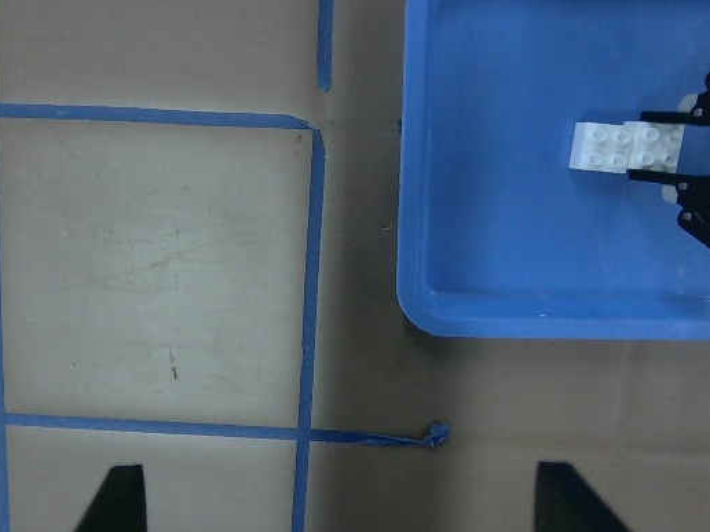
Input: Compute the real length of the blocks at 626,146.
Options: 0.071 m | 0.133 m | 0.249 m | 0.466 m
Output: 0.071 m
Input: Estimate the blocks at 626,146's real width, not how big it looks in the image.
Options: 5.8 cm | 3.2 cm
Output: 3.2 cm
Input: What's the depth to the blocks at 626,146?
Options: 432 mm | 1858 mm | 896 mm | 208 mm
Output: 432 mm
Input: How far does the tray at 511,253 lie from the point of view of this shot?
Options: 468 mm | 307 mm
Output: 468 mm
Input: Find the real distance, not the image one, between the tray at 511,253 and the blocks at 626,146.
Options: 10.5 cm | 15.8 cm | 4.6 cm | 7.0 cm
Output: 10.5 cm
